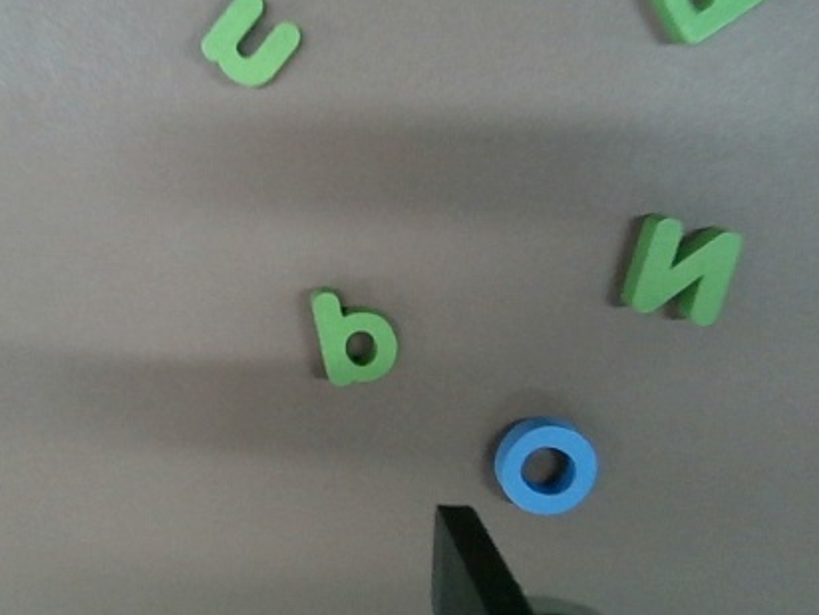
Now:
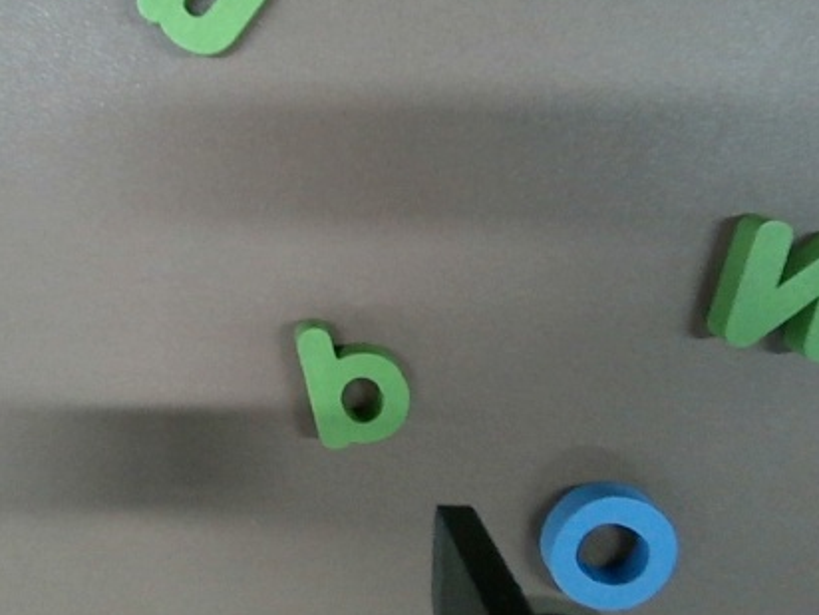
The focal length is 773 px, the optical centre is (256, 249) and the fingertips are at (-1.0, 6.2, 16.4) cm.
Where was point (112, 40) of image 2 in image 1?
[179, 73]
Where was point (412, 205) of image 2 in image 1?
[402, 202]
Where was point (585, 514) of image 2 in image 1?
[528, 440]
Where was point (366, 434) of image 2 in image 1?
[363, 375]
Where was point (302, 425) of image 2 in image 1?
[313, 368]
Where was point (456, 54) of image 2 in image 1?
[437, 89]
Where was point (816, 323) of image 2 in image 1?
[699, 296]
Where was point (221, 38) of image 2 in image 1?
[263, 74]
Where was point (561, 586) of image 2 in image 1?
[510, 497]
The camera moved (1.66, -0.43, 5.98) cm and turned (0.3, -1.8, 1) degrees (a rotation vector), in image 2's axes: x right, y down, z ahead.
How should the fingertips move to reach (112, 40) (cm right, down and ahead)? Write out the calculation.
Match in image 1: (179, 73)
Lens distortion: small
Without the rotation = (179, 73) rotated by (-0.3, 1.8, -1) degrees = (201, 79)
Disparity in x = 201 - 112 = 89 px
Pixels from centre = 201 - 256 = -55 px
Depth = (focal length × move right - pixels from centre × move ahead) / disparity = (773 × 1.66 - (-55) × 5.98) / 89 = (1283.18 - (-328.9)) / 89 = 1612.08 / 89 = 18.1 cm
Right of the camera = (x - centre x) × depth / focal length = (112 - 256) × 18.1 / 773 = -3.4 cm
Down from the camera = (y - centre y) × depth / focal length = (40 - 249) × 18.1 / 773 = -4.9 cm
From the fingertips = (right, down, depth) - fingertips = (-3.4, -4.9, 18.1) - (-1.0, 6.2, 16.4) = (-2.4, -11.1, 1.7) cm
Between the fingers? no
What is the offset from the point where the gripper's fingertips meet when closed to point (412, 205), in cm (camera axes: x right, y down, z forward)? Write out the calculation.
Match in image 1: (402, 202)
Lens distortion: small
Without the rotation = (402, 202) rotated by (-0.3, 1.8, -1) degrees = (426, 203)
Disparity in x = 426 - 412 = 14 px
Pixels from centre = 426 - 256 = 170 px
Depth = (focal length × move right - pixels from centre × move ahead) / disparity = (773 × 1.66 - 170 × 5.98) / 14 = (1283.18 - 1016.6) / 14 = 266.58 / 14 = 19.0 cm
Right of the camera = (x - centre x) × depth / focal length = (412 - 256) × 19.0 / 773 = 3.8 cm
Down from the camera = (y - centre y) × depth / focal length = (205 - 249) × 19.0 / 773 = -1.1 cm
From the fingertips = (right, down, depth) - fingertips = (3.8, -1.1, 19.0) - (-1.0, 6.2, 16.4) = (4.8, -7.3, 2.6) cm
Between the fingers? no
